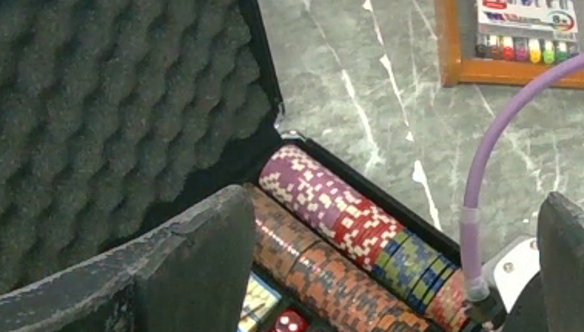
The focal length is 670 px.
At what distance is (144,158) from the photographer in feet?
1.46

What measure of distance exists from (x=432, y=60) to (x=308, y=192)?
0.664ft

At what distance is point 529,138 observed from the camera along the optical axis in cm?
54.3

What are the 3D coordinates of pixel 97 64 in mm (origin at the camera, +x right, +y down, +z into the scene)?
(-103, -56, 387)

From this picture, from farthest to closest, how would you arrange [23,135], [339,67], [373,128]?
[339,67] → [373,128] → [23,135]

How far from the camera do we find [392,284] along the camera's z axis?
0.44 meters

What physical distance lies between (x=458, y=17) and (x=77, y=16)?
35.4 cm

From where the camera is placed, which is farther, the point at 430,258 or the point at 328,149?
the point at 328,149

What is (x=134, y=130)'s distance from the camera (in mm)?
428

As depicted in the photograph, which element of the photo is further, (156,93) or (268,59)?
(268,59)

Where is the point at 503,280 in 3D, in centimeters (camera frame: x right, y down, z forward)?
(10.5, 5.7, 32.3)

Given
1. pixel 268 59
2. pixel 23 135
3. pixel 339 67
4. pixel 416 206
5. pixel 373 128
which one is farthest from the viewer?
pixel 339 67

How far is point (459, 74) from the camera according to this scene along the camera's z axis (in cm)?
55.8

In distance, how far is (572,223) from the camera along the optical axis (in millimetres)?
112

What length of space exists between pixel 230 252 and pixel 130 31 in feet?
0.93

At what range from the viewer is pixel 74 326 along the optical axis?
8.1 centimetres

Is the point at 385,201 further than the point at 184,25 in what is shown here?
Yes

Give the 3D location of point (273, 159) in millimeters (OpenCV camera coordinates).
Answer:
(-11, -5, 486)

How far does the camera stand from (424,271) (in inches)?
17.06

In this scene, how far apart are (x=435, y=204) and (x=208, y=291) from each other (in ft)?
1.34

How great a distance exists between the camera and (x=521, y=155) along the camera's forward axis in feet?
1.75

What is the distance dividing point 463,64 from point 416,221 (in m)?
0.17

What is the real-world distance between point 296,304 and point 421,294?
0.08 m
